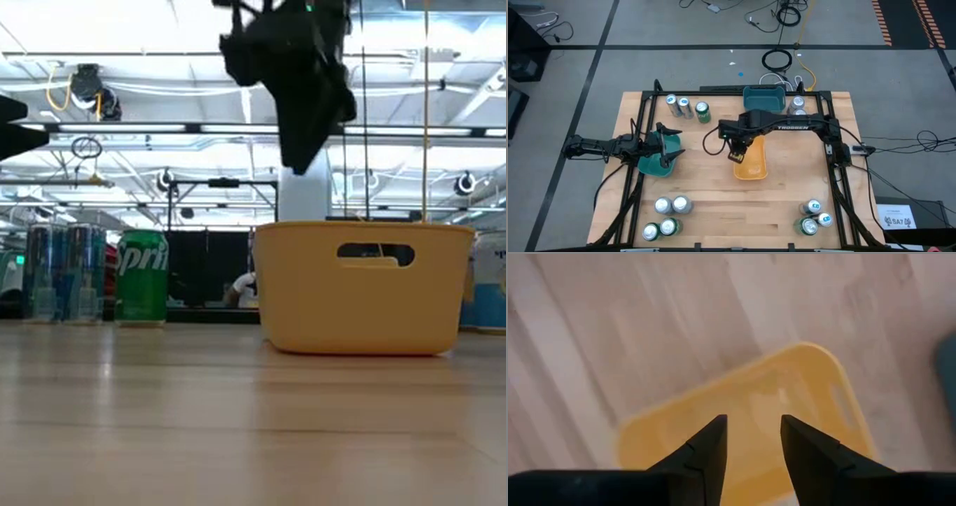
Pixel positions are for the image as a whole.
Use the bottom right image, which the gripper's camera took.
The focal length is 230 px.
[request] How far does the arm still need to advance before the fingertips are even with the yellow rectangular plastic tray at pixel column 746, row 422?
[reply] approx. 0.131 m
